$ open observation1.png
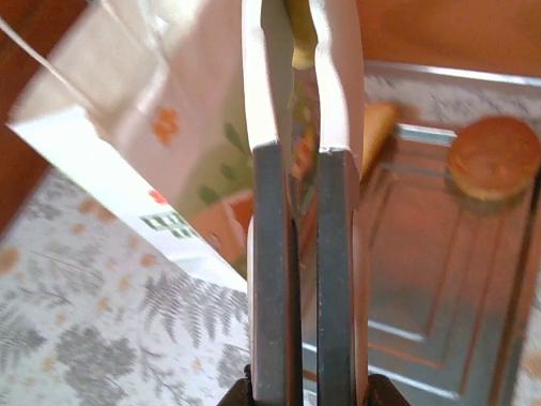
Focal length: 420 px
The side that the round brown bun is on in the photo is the right.
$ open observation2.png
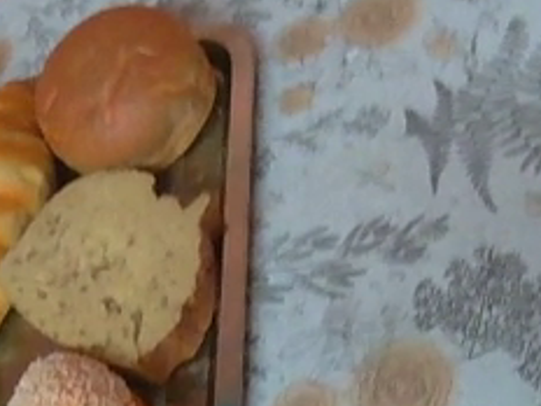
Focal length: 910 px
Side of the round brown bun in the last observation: left.
